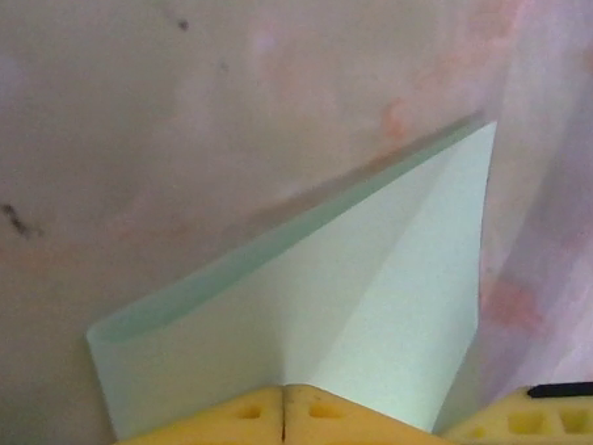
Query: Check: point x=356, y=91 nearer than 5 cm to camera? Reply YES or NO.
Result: NO.
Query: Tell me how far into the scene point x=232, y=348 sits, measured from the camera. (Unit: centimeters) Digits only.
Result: 8.3
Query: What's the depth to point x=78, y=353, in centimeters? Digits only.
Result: 6.4
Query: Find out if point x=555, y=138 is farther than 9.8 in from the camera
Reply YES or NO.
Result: NO.
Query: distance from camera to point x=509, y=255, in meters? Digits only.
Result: 0.150
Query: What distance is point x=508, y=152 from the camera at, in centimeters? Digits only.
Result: 13.4
